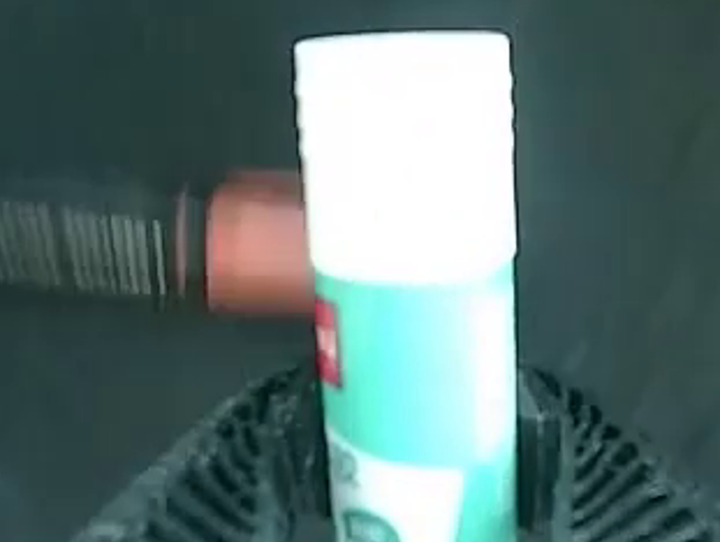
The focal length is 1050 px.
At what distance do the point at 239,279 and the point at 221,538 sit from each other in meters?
0.123

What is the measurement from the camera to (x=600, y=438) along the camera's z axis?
0.381 ft

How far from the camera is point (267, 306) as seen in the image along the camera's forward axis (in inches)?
8.80

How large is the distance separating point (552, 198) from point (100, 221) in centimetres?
9.6

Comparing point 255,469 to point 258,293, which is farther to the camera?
point 258,293

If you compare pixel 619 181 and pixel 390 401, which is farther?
pixel 619 181

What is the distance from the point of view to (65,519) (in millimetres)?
219

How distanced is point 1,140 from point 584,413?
0.498 ft

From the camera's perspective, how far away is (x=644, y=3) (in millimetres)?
230

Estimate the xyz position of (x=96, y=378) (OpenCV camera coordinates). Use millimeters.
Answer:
(-53, 22, 221)

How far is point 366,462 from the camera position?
4.63 inches

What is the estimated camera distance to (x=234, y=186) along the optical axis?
0.226 meters

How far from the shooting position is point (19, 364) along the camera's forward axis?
0.728 feet

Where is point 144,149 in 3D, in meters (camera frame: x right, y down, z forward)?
(-0.045, -0.026, 0.226)

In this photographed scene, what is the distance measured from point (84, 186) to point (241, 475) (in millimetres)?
128

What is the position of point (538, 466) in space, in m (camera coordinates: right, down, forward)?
(0.021, 0.023, 0.123)

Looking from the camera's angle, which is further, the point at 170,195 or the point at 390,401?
the point at 170,195

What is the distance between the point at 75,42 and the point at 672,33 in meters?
0.130

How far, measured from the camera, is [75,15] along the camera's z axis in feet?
0.748

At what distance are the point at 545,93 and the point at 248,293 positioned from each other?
7.8cm

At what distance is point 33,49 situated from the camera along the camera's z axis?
227 millimetres
